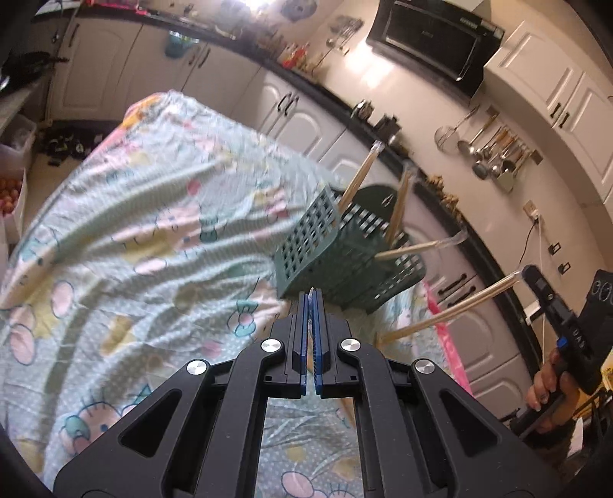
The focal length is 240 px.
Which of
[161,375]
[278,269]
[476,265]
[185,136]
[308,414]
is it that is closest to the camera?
[161,375]

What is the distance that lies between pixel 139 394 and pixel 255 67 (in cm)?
162.3

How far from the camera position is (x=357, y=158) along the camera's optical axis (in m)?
0.90

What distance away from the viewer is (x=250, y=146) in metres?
0.49

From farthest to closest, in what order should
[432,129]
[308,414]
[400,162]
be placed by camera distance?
[432,129]
[400,162]
[308,414]

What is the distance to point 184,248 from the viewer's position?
0.23 m

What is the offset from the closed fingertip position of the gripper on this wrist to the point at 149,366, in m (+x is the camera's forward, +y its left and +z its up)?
(0.003, 0.119, -0.059)

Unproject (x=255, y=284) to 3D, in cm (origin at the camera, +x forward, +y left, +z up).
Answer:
(25.9, 5.7, -4.5)

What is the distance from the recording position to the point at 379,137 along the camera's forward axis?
3.979 feet

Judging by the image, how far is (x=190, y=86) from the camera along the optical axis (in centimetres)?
102.4

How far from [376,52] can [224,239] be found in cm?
181.9

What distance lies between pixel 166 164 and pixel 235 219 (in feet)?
0.46

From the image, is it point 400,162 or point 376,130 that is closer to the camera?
point 400,162

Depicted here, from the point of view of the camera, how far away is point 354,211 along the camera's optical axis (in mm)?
292

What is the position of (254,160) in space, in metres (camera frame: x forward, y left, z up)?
(0.456, 0.107, 0.172)

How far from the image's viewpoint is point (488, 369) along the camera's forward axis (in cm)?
62.1

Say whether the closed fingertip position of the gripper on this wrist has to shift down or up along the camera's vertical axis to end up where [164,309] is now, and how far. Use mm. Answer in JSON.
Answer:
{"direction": "down", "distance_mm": 22}

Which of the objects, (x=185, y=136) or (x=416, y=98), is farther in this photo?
(x=416, y=98)

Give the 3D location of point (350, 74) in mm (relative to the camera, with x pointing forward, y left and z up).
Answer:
(1404, -329, 1254)

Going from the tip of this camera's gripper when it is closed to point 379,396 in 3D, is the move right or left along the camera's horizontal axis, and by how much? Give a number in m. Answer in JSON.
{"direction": "right", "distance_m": 0.021}

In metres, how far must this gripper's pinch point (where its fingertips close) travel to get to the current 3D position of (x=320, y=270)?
0.12

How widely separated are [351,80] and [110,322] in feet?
6.11

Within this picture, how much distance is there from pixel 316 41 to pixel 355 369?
229.7 centimetres

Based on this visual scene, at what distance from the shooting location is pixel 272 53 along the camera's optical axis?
1.43 metres

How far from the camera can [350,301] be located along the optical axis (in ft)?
1.05

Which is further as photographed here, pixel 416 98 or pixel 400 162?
pixel 416 98

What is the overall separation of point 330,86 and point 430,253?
1468 mm
